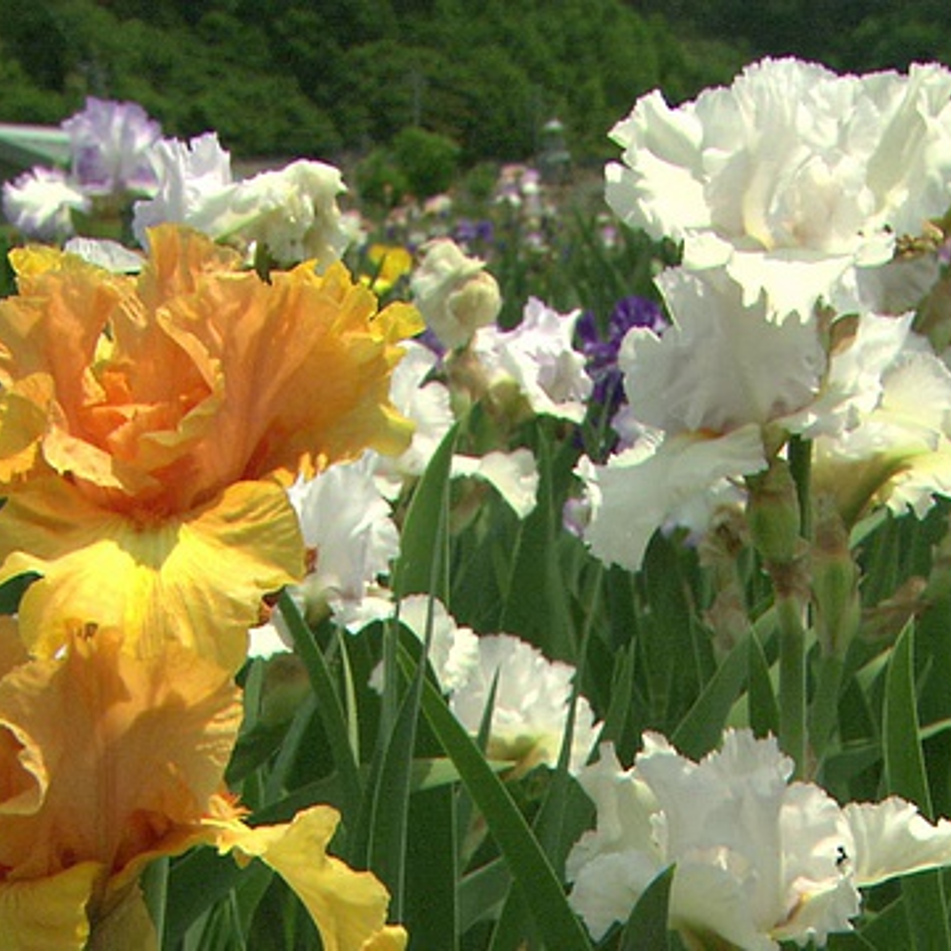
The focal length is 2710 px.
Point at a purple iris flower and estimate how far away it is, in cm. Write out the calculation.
Location: (611, 342)
Opposite edges: (590, 400), (637, 297)
Size in pixels = sqrt((637 - 590)**2 + (400 - 297)**2) = 113 px
Real size ~ 8.6 cm
Depth = focal length * real size / size in pixels = 2710 * 8.6 / 113 = 206.2 cm
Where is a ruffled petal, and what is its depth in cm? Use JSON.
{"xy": [149, 569], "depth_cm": 74.2}
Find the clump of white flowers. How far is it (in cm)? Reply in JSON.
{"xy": [820, 175], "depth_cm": 91.0}
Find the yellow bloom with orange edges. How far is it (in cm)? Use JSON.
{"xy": [170, 434], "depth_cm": 74.2}
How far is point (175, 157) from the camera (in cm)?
118.6
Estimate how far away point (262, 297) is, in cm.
76.2
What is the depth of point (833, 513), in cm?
92.8
